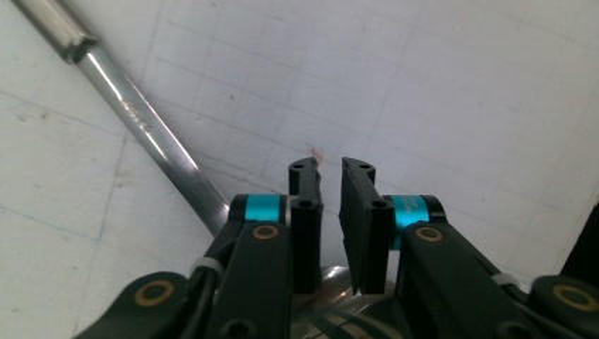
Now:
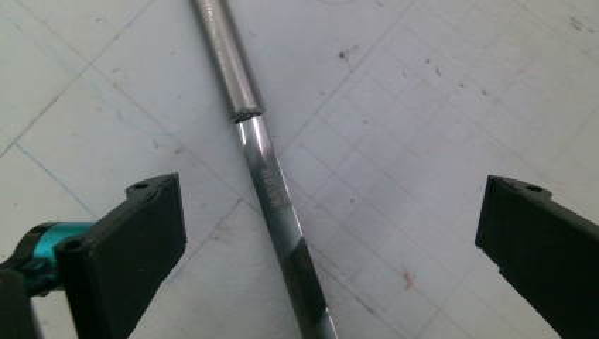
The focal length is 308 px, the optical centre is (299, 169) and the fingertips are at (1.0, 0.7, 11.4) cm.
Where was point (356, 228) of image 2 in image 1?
[246, 123]
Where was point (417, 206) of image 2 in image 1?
[301, 76]
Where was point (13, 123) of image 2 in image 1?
out of view
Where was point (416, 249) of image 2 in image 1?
[314, 121]
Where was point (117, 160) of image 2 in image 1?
out of view
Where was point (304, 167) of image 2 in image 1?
[171, 81]
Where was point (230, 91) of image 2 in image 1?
[47, 25]
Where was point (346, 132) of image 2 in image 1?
[198, 24]
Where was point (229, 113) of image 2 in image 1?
[60, 53]
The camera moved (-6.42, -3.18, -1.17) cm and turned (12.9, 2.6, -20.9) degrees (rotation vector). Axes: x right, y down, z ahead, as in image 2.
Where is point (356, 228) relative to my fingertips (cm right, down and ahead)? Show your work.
In image 1: (246, 123)
Lens distortion: small
Corrected for the turn = (246, 123) rotated by (-12.9, -2.6, 20.9) degrees = (240, 173)
Disparity in x = 240 - 356 = -116 px
Pixels from centre = 240 - 299 = -59 px
Depth = (focal length · move right - pixels from centre · move ahead) / disparity = (308 · (-6.42) - (-59) · (-1.17)) / (-116) = (-1977.36 - 69.03) / (-116) = -2046.39 / (-116) = 17.6 cm
Right of the camera = (x - centre x) · depth / focal length = (356 - 299) · 17.6 / 308 = 3.3 cm
Down from the camera = (y - centre y) · depth / focal length = (228 - 169) · 17.6 / 308 = 3.4 cm
Offset = (right, down, depth) - fingertips = (3.3, 3.4, 17.6) - (1.0, 0.7, 11.4) = (2.3, 2.7, 6.2) cm
Is that point where the fingertips would close? no
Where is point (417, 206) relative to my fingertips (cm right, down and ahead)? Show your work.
In image 1: (301, 76)
Lens distortion: small
Corrected for the turn = (301, 76) rotated by (-12.9, -2.6, 20.9) degrees = (307, 151)
Disparity in x = 307 - 417 = -110 px
Pixels from centre = 307 - 299 = 8 px
Depth = (focal length · move right - pixels from centre · move ahead) / disparity = (308 · (-6.42) - 8 · (-1.17)) / (-110) = (-1977.36 - (-9.36)) / (-110) = -1968 / (-110) = 17.9 cm
Right of the camera = (x - centre x) · depth / focal length = (417 - 299) · 17.9 / 308 = 6.9 cm
Down from the camera = (y - centre y) · depth / focal length = (206 - 169) · 17.9 / 308 = 2.2 cm
Offset = (right, down, depth) - fingertips = (6.9, 2.2, 17.9) - (1.0, 0.7, 11.4) = (5.9, 1.5, 6.5) cm
Is that point where the fingertips would close? no
